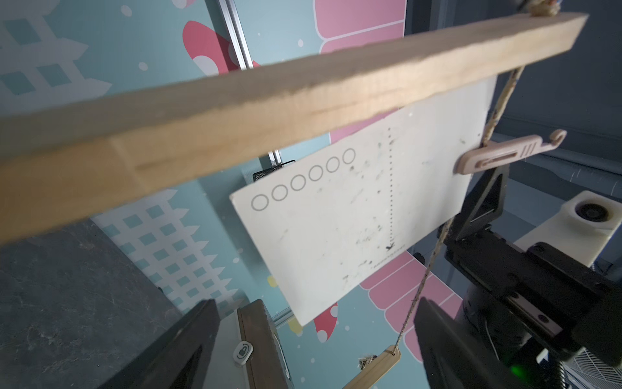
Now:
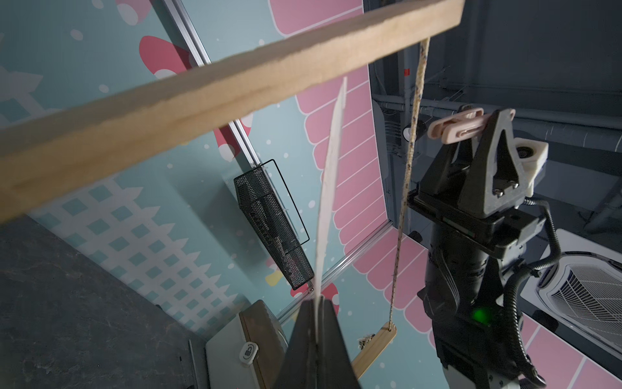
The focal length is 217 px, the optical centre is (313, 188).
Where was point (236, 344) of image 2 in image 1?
[231, 341]
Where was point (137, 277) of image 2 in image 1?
[144, 257]
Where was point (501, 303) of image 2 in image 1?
[541, 358]
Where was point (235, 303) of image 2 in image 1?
[234, 298]
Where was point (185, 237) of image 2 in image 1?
[196, 224]
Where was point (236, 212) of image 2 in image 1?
hidden
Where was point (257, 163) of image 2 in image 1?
[277, 162]
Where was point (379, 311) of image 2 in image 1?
[378, 331]
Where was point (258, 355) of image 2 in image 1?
[252, 357]
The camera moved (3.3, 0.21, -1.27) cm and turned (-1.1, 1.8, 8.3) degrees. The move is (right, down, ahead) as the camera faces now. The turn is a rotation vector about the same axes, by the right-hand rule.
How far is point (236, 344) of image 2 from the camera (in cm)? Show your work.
In image 1: (231, 341)
Lens distortion: small, but non-square pixels can throw off triangulation
Depth ≈ 67.1 cm
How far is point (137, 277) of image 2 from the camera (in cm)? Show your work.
In image 1: (144, 257)
Lens distortion: small
With the camera's turn undone = (144, 257) rotated by (1.1, -1.8, -8.3) degrees = (146, 279)
Disparity in x = 146 - 137 = 9 px, too small to triangulate
Depth ≈ 58.8 cm
